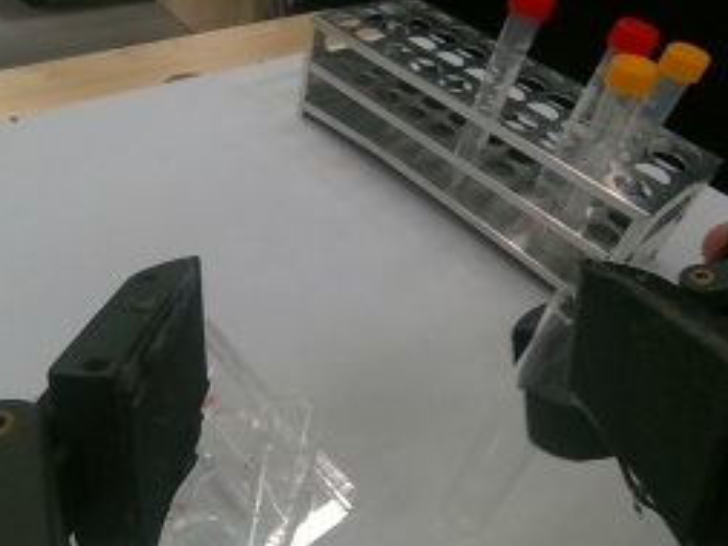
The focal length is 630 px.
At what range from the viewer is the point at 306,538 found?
0.518 ft

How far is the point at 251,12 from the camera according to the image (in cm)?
180.3

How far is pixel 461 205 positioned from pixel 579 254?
73 millimetres

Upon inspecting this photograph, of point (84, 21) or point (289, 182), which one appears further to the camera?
point (84, 21)

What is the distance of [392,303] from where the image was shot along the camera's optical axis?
330mm

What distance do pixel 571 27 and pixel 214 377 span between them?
1041 mm

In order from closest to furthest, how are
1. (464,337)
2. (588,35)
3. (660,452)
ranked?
(660,452) → (464,337) → (588,35)

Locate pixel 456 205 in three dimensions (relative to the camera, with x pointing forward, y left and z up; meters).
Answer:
(0.384, -0.055, 0.041)

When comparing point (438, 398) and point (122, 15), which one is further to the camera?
point (122, 15)

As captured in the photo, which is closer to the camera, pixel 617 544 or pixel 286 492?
pixel 286 492

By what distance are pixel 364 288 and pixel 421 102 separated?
0.15 metres

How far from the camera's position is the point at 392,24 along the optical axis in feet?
1.39

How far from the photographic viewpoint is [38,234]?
1.024ft

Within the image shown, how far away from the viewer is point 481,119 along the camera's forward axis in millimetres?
351

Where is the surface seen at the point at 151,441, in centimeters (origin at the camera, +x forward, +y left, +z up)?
(7.5, 2.6, -2.1)

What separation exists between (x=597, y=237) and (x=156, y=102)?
29.8cm

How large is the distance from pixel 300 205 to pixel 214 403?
21.2 cm

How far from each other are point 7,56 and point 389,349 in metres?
1.89

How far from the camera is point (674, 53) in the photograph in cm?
32.2

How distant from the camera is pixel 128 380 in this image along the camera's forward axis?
0.223ft

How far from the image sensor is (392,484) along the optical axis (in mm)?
251

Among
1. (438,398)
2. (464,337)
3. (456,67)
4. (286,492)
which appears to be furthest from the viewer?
(456,67)

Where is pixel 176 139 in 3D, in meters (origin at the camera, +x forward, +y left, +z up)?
(0.400, 0.121, 0.086)
